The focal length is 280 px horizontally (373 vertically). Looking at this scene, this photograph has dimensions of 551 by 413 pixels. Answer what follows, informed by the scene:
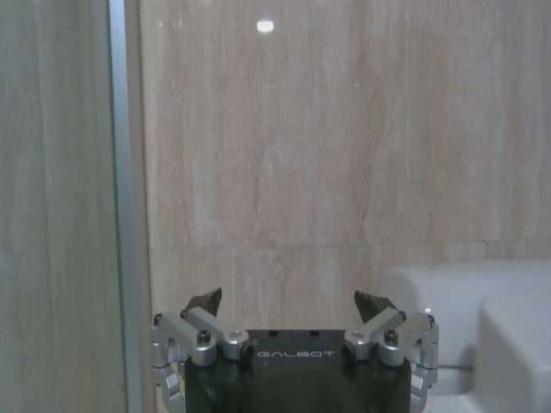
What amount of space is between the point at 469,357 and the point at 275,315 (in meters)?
0.248

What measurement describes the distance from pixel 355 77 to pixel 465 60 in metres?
0.179

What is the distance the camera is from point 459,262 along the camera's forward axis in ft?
1.409

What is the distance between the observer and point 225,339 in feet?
0.399

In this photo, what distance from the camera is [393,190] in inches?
17.35

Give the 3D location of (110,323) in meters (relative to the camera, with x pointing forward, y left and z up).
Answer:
(0.398, 0.241, -0.114)

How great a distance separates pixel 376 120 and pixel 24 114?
1.971 ft

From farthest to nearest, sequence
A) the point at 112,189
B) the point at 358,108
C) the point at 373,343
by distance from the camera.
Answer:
the point at 358,108
the point at 112,189
the point at 373,343

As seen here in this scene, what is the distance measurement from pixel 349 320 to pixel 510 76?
38.9 cm

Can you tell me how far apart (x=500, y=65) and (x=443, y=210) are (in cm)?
19.6

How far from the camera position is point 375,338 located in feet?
0.411

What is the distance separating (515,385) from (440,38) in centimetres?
38.9

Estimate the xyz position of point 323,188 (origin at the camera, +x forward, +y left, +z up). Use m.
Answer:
(0.436, -0.067, 0.032)

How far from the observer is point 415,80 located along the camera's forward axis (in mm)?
440

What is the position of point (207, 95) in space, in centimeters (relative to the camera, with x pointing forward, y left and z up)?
(42.7, 11.2, 13.8)

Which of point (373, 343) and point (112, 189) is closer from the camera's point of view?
point (373, 343)

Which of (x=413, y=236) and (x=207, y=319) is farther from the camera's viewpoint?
(x=413, y=236)

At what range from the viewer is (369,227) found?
1.441 ft

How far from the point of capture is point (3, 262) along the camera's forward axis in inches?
19.82

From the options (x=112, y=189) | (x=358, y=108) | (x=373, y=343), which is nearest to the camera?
(x=373, y=343)

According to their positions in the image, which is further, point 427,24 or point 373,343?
point 427,24

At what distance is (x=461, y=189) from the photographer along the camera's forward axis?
445mm

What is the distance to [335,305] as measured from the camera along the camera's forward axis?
43.8 centimetres
